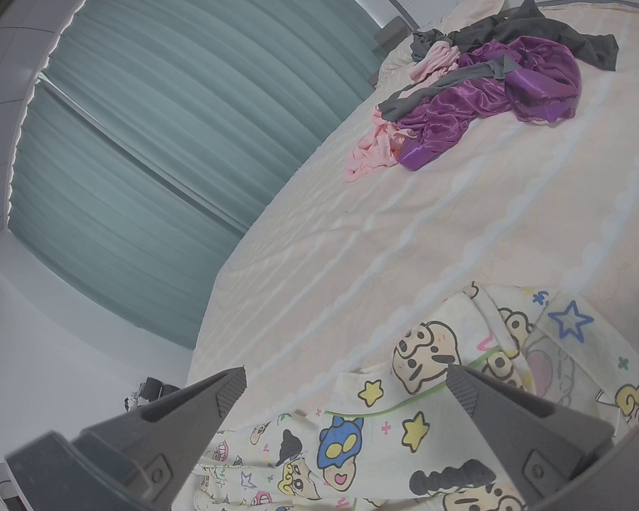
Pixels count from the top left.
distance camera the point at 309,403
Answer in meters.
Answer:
Roughly 0.202 m.
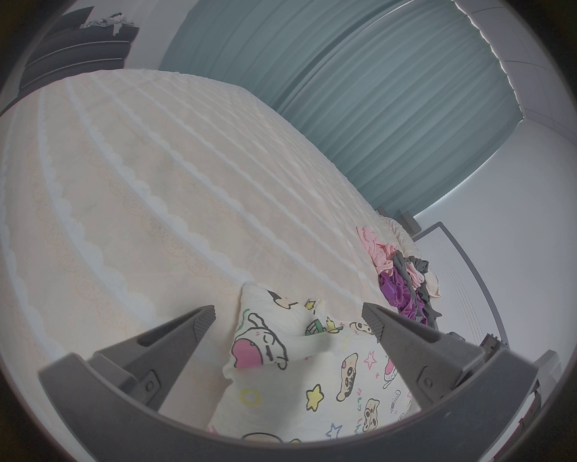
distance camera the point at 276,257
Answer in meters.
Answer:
Roughly 0.199 m.
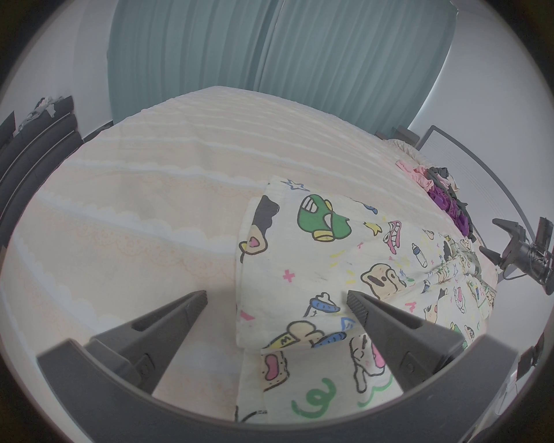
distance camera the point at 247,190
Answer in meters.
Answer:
Roughly 0.148 m.
